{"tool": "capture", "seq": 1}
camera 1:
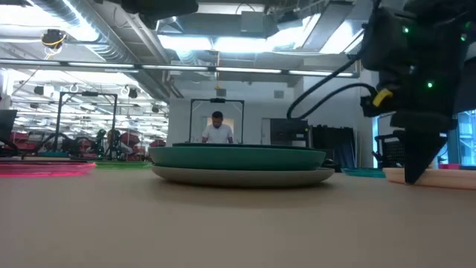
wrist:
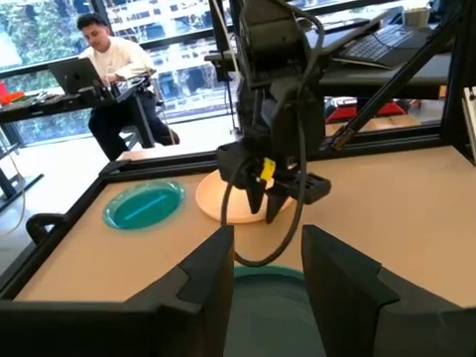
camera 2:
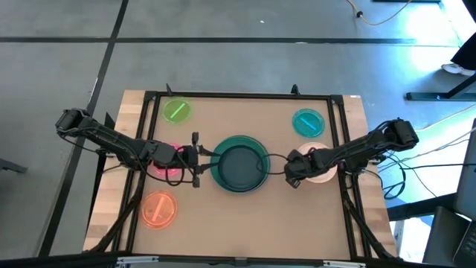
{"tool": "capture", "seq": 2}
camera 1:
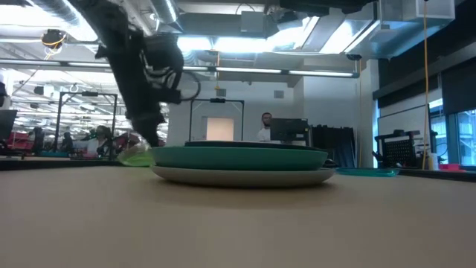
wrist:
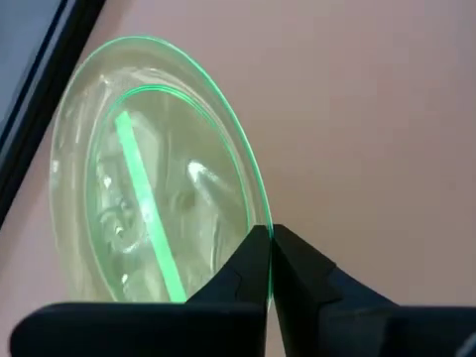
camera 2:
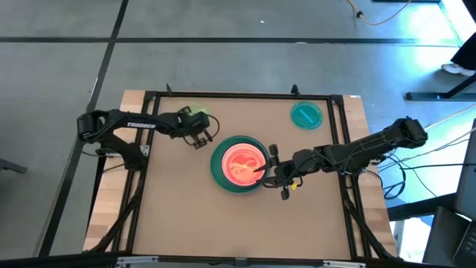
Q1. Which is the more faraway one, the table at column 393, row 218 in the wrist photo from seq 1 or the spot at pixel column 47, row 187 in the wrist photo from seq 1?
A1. The spot at pixel column 47, row 187 in the wrist photo from seq 1

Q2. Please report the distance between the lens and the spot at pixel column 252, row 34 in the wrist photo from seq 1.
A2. 0.360 meters

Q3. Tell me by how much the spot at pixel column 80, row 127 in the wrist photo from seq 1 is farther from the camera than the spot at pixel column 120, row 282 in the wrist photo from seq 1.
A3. 2.901 meters

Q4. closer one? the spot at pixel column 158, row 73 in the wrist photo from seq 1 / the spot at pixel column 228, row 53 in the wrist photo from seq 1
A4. The spot at pixel column 228, row 53 in the wrist photo from seq 1

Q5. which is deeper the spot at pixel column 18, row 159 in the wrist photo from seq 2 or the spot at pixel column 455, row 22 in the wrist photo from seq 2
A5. The spot at pixel column 18, row 159 in the wrist photo from seq 2

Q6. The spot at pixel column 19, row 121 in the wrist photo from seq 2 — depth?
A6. 0.228 meters

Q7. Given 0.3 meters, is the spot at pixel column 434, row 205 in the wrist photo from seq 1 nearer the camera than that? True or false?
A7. False

